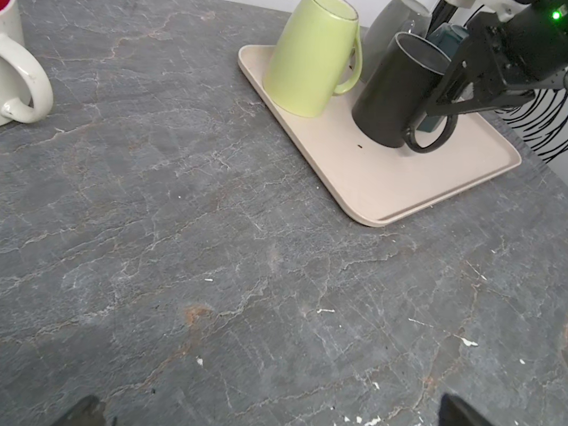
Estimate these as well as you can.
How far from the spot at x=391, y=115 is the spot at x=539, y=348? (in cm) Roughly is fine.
Around 26 cm.

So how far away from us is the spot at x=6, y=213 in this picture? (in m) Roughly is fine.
Roughly 0.23 m.

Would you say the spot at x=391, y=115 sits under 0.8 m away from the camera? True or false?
true

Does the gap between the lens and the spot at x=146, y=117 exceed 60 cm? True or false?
false

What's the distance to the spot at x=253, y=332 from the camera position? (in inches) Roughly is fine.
About 10 in.

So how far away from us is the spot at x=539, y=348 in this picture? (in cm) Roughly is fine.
Its depth is about 34 cm.

